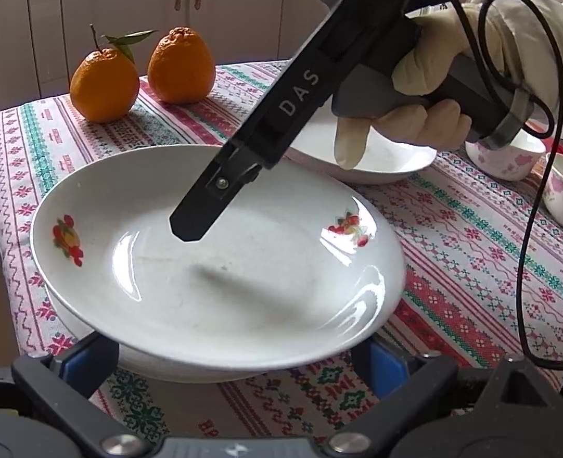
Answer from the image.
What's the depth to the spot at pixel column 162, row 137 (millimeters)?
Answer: around 370 mm
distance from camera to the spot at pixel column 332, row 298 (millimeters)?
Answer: around 169 mm
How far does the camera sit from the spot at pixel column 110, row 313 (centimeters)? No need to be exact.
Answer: around 13 cm
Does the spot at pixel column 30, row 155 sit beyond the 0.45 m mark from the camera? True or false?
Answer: false
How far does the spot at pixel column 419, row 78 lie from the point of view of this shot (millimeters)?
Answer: around 185 mm
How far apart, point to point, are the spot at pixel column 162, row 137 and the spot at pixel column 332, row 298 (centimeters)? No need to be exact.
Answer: around 27 cm
